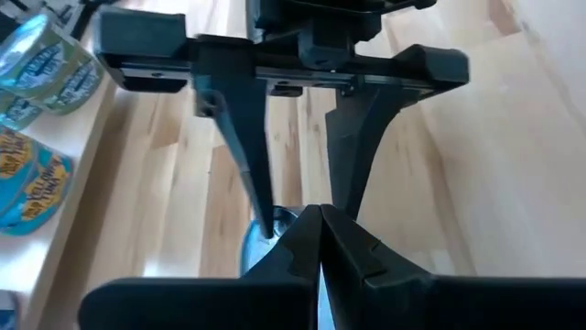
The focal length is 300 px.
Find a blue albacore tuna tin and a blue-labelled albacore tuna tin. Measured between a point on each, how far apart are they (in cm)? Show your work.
Blue albacore tuna tin: at (35, 169), depth: about 24.1 cm
Blue-labelled albacore tuna tin: at (31, 207), depth: about 23.9 cm
Offset in the image plane: about 3.1 cm
Depth offset = 24.1 - 23.9 = 0.2 cm
Straight-line distance = sqrt(offset in the image plane^2 + depth offset^2) = sqrt(3.1^2 + 0.2^2) = 3.1 cm
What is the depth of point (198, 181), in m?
0.268
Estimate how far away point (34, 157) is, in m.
0.243
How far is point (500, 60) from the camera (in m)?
0.210
